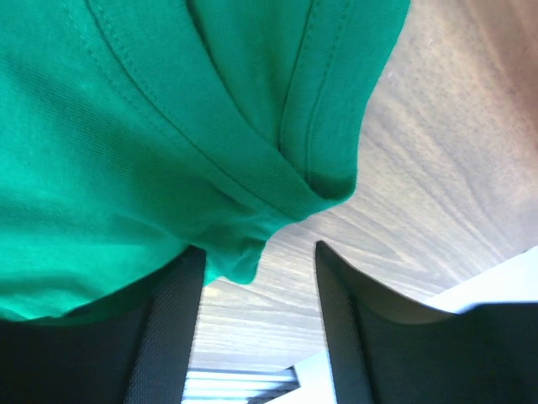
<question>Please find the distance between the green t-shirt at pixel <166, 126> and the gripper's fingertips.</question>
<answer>3 inches, roughly.</answer>
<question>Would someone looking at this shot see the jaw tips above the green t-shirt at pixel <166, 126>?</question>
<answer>No.</answer>
